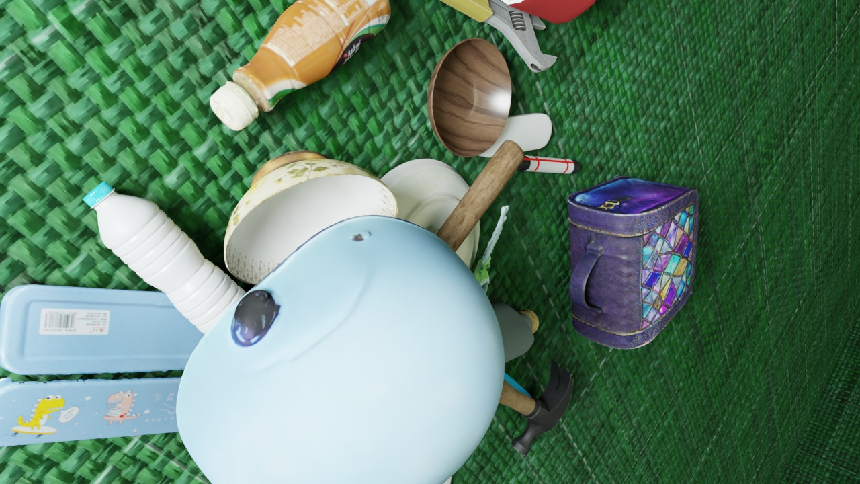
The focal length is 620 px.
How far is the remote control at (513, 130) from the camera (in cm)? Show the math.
Edge pixels: (479, 154), (547, 143)
True size parallel to the image plane ≈ 8.1 cm
Size in the image = √((547 − 479)² + (154 − 143)²) = 69 px
Depth = focal length × true size / size in the image = 620 × 8.1 / 69 = 72.8 cm
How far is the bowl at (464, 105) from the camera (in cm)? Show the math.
Edge pixels: (469, 38), (469, 157)
True size parallel to the image plane ≈ 12.4 cm
Size in the image = 157 − 38 = 119 px
Depth = focal length × true size / size in the image = 620 × 12.4 / 119 = 64.6 cm
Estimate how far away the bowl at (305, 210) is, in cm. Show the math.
Edge pixels: (225, 266), (388, 188)
True size parallel to the image plane ≈ 14.8 cm
Size in the image = √((388 − 225)² + (266 − 188)²) = 181 px
Depth = focal length × true size / size in the image = 620 × 14.8 / 181 = 50.7 cm
